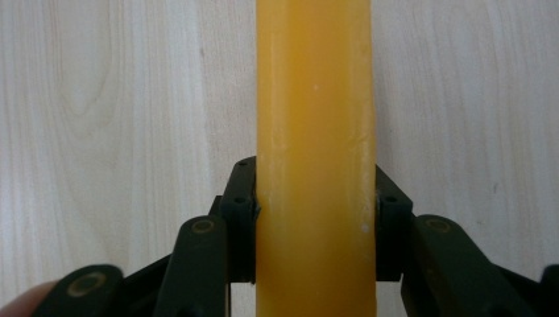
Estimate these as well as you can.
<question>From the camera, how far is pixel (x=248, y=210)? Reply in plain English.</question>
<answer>Pixel (x=248, y=210) lies at roughly 8 centimetres from the camera.</answer>
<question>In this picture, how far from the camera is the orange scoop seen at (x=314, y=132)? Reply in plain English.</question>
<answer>The orange scoop seen at (x=314, y=132) has a depth from the camera of 7 centimetres.</answer>
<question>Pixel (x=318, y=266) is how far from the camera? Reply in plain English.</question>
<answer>The z-distance from the camera to pixel (x=318, y=266) is 7 centimetres.</answer>
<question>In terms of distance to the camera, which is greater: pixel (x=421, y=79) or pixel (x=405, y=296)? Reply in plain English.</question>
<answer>Out of pixel (x=421, y=79) and pixel (x=405, y=296), the one further from the camera is pixel (x=421, y=79).</answer>
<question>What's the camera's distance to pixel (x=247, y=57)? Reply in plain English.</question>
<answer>From the look of it, pixel (x=247, y=57) is 15 centimetres from the camera.</answer>
